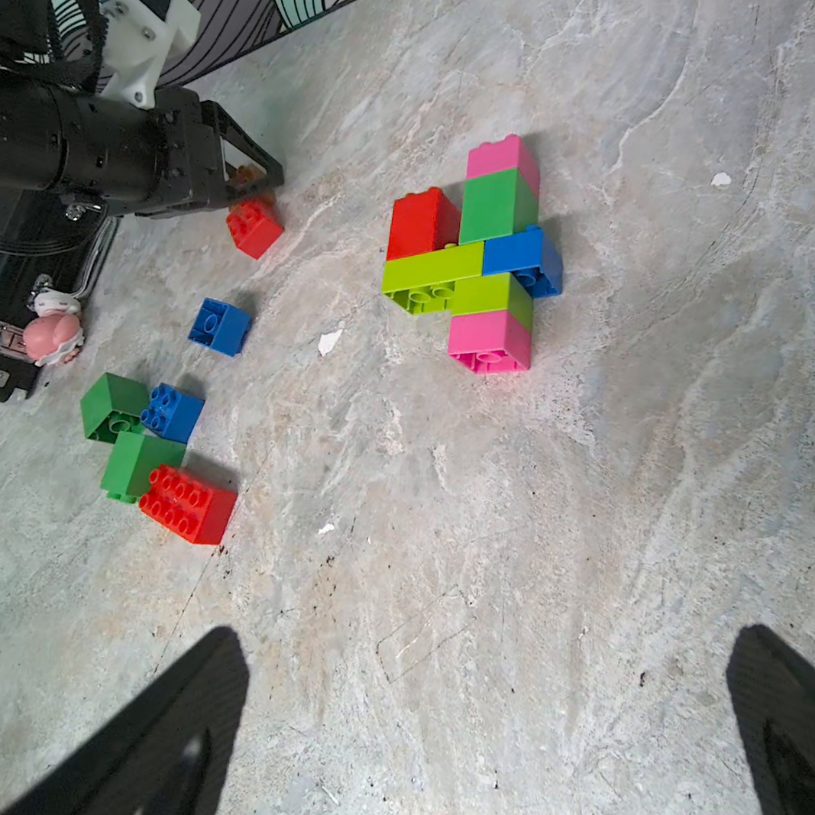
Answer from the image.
fingertip move to the blue brick at x=525, y=254 - 2.3 centimetres right, 1.7 centimetres up, 19.3 centimetres forward
measured fingertip distance to the pink brick at x=489, y=346 - 16.9 centimetres
